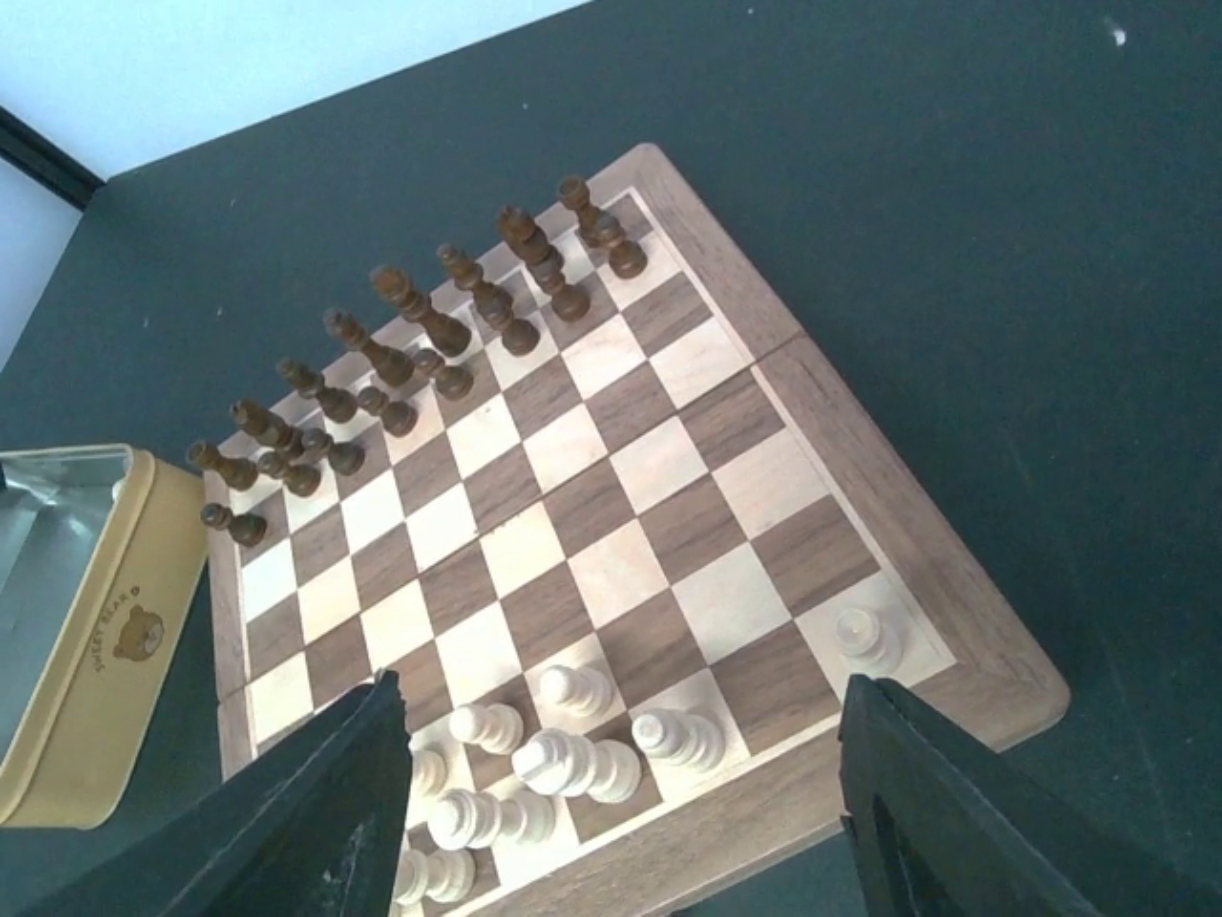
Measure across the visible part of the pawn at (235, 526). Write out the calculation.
Actual size: about 2.8 cm
Opposite edges: (201, 517), (264, 534)
Size in pixels = sqrt((264 - 201)^2 + (534 - 517)^2) = 65 px
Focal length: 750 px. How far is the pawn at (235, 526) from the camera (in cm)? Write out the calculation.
Distance from the camera = focal length * actual size / size in pixels = 750 * 2.8 / 65 = 32.3 cm
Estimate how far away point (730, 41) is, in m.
0.39
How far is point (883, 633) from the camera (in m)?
0.19
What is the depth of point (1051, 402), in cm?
24.6
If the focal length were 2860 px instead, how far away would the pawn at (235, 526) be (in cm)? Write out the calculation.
Distance from the camera = focal length * actual size / size in pixels = 2860 * 2.8 / 65 = 123.2 cm
